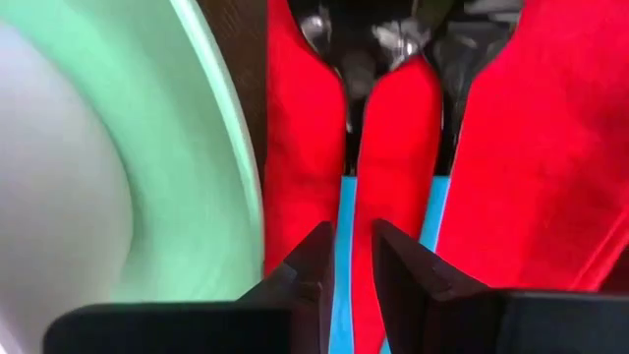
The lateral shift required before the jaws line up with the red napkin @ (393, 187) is 0.014 m to the right.
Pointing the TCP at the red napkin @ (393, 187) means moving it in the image up.
